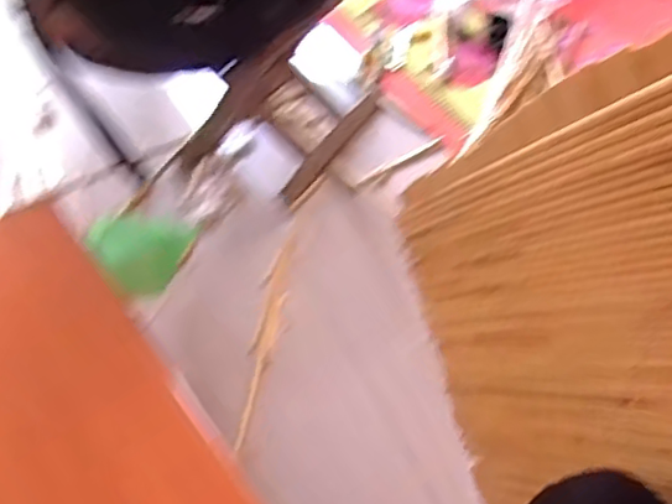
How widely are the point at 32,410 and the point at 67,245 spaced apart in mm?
186

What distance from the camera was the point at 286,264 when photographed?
1120 mm

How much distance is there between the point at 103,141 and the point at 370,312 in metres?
0.503

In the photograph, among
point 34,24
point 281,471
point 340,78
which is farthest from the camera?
point 340,78

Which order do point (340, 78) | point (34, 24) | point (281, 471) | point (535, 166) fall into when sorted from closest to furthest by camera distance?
point (535, 166) < point (281, 471) < point (34, 24) < point (340, 78)

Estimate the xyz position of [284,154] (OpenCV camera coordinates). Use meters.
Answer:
(-0.074, -0.166, 1.279)

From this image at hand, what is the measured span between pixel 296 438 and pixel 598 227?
620mm

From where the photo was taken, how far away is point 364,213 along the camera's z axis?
1.152 metres

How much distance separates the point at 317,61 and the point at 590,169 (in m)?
1.073

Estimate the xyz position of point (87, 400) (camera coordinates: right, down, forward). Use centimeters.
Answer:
(-22.8, 14.4, 78.8)

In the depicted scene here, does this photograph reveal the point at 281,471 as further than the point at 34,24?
No

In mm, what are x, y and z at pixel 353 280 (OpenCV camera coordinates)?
(34, 41, 1072)

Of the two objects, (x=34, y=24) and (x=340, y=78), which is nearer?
(x=34, y=24)

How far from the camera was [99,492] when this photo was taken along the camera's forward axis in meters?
0.721

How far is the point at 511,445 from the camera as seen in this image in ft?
2.209

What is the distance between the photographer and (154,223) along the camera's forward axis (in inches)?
49.59

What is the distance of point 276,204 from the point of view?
49.11 inches

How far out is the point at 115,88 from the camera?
3.788 ft

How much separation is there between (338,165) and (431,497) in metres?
0.608

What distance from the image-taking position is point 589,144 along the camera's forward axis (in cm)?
43.5

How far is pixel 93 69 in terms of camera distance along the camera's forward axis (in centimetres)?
112.8

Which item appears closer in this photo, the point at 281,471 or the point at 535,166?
the point at 535,166

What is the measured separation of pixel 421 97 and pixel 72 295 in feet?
2.346
